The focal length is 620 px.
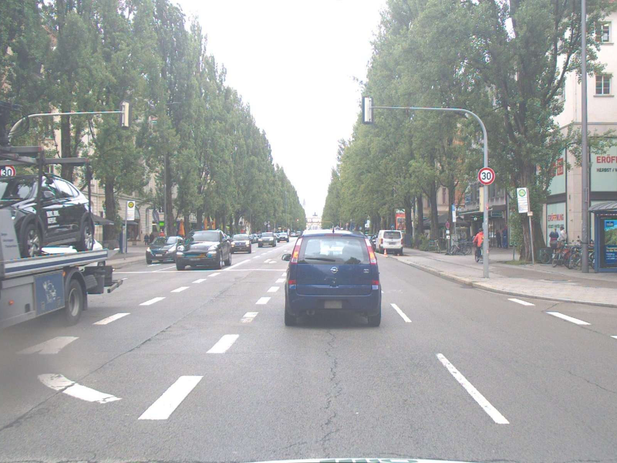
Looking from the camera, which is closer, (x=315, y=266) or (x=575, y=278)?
(x=315, y=266)

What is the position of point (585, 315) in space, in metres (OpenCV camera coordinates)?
(5.52, 1.60, 12.20)

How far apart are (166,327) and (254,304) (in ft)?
11.2

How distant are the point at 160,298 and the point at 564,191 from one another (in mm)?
35608

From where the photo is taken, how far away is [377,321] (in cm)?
1024

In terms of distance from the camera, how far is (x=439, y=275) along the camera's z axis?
24.2 meters

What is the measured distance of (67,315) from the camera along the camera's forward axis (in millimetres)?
11356

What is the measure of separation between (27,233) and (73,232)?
2.74m

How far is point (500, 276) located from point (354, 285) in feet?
44.8

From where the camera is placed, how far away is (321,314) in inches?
404

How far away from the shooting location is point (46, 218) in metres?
10.7

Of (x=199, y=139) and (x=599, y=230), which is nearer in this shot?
(x=599, y=230)

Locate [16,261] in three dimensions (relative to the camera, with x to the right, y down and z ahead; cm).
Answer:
(-410, 39, 893)

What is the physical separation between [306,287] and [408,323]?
223 cm

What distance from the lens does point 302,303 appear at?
32.8 feet

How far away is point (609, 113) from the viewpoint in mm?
41764

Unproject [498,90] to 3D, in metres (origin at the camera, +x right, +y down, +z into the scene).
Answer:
(9.34, -6.64, 30.28)

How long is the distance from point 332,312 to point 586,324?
4763 mm

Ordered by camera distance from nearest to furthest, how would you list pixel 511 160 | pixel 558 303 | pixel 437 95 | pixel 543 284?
pixel 558 303, pixel 543 284, pixel 511 160, pixel 437 95

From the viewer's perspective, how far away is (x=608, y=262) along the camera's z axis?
23.8 meters

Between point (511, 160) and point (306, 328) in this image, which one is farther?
point (511, 160)

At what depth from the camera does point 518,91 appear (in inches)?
1196

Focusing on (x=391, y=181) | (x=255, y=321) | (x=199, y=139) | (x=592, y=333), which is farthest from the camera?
(x=199, y=139)
